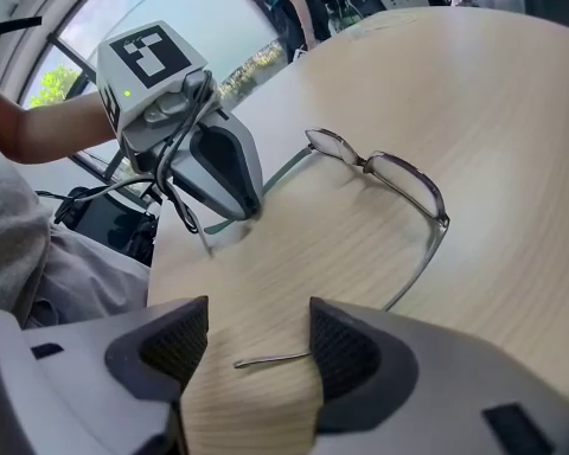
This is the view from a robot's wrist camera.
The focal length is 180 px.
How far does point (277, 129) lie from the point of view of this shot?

Roughly 25.1 cm.

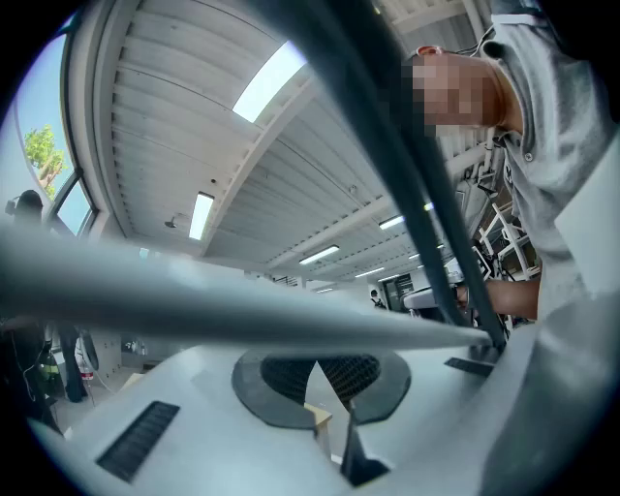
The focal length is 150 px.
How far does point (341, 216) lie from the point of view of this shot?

Roughly 269.4 cm.

